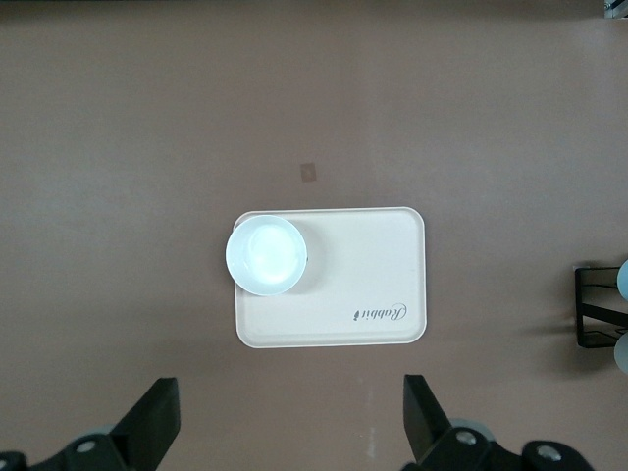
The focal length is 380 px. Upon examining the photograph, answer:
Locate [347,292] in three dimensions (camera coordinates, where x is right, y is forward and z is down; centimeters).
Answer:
(5.0, 61.4, 8.6)

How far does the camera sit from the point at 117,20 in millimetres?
606

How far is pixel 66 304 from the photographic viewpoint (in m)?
0.61

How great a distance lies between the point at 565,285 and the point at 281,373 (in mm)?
488

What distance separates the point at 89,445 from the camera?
102mm

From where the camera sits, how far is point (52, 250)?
0.61 metres

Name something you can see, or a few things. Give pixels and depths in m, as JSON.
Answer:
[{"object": "beige tray", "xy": [372, 285], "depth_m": 0.615}]

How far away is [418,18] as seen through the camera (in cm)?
61.0

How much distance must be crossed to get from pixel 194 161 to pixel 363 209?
0.925ft

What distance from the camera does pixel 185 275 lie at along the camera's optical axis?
2.010 ft

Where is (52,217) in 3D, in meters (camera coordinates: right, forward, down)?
(-0.427, 0.609, -0.036)

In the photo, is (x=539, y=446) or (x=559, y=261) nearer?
(x=539, y=446)

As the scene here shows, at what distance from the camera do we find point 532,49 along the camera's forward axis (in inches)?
24.09

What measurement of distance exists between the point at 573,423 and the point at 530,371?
0.367 ft

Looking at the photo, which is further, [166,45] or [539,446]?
[166,45]

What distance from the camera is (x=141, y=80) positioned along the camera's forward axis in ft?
1.99

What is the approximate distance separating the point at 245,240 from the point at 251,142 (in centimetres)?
15.9

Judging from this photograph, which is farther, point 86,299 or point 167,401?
point 86,299
